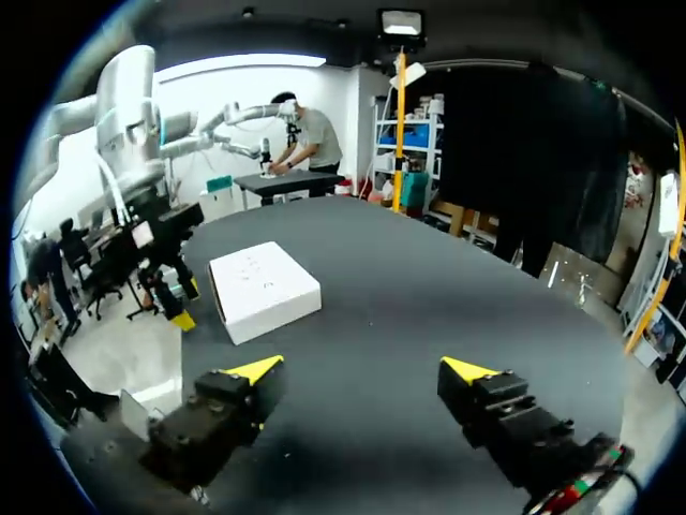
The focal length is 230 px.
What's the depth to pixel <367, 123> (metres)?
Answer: The depth is 3.130 metres.
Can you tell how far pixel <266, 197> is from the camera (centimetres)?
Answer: 135.9 centimetres.
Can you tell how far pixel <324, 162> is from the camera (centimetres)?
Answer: I'd estimate 182.7 centimetres.
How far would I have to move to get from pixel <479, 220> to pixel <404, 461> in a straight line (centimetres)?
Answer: Roughly 282.5 centimetres.
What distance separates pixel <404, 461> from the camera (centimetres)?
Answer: 15.2 centimetres or so.
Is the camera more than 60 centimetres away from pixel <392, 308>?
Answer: no
